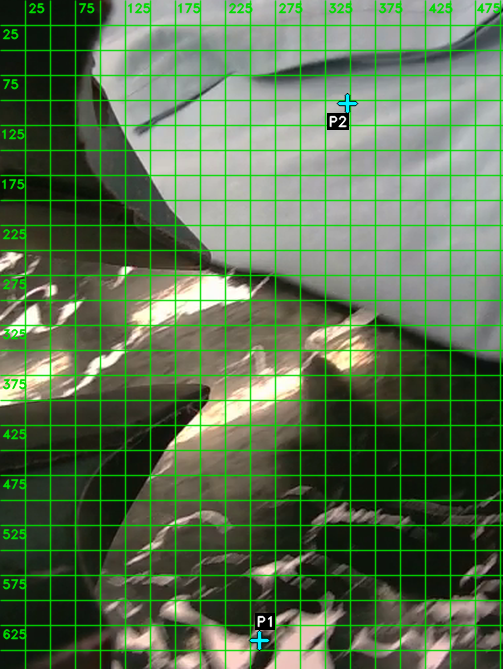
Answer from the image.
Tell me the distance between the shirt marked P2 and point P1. 196 millimetres
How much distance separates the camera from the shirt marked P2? 208 millimetres
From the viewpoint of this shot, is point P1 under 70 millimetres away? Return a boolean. false
